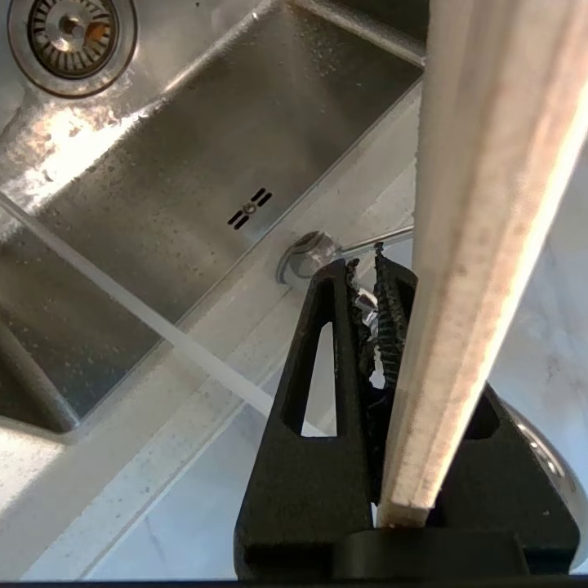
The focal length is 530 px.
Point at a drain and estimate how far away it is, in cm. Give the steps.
Position in the image: (72, 35)
Endpoints: (11, 48), (133, 48)
Span in the image = 133 − 11 = 122 px
Actual span ≈ 10.6 cm
Distance = focal length × actual span ÷ span in the image = 530 × 10.6 ÷ 122 = 46.0 cm
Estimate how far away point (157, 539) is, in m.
0.489
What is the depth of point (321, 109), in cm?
54.2
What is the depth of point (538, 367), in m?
0.521
